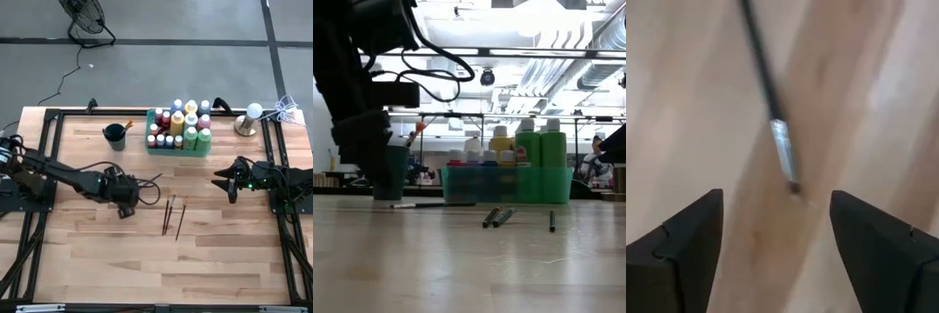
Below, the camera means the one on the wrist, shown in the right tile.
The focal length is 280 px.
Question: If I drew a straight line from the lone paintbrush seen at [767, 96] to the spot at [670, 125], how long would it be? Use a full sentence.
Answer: The estimated distance from the spot at [670, 125] to the lone paintbrush seen at [767, 96] is 0.056 meters.

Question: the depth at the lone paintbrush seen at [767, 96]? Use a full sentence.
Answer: From the viewpoint of this photo, the lone paintbrush seen at [767, 96] is 0.146 meters away.

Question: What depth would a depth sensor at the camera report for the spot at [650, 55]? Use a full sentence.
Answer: The distance from the camera to the spot at [650, 55] is 0.155 meters.

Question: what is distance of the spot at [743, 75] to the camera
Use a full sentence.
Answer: Seen from the camera, the spot at [743, 75] lies at a depth of 0.148 meters.

